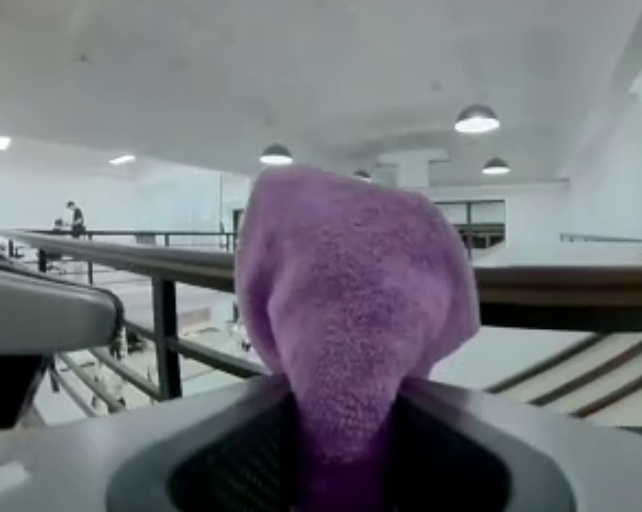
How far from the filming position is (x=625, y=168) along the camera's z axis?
95.68 inches

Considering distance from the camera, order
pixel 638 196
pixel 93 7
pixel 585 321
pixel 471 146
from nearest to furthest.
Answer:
1. pixel 585 321
2. pixel 638 196
3. pixel 93 7
4. pixel 471 146

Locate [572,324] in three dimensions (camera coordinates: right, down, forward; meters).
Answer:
(0.290, 0.087, 0.326)

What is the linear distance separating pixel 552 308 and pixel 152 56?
215.42 inches

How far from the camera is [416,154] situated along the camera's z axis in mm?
6535

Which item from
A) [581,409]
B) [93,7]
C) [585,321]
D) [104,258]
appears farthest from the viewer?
[93,7]

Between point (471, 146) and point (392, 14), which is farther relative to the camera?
point (471, 146)

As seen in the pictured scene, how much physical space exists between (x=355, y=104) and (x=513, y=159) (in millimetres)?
3625

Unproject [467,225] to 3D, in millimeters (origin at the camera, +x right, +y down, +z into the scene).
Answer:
(3518, -698, 7502)

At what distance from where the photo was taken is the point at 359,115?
19.606 ft

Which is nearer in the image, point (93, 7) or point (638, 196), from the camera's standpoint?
point (638, 196)

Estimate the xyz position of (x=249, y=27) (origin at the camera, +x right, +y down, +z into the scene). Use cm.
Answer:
(-94.9, -283.9, 355.4)

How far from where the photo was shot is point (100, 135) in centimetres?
410.1

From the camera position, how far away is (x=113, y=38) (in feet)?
11.606

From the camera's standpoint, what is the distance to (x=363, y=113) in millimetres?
5851

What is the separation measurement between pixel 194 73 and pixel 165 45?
0.823 metres

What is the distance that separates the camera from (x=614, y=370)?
4.346 ft

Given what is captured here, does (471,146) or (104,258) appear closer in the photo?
(104,258)

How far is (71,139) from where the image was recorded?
3.806 metres

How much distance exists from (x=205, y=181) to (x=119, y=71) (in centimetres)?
376.4

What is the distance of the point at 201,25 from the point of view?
3.457 meters

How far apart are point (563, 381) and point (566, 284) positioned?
1.653 meters

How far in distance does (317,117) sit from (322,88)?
3.635 feet
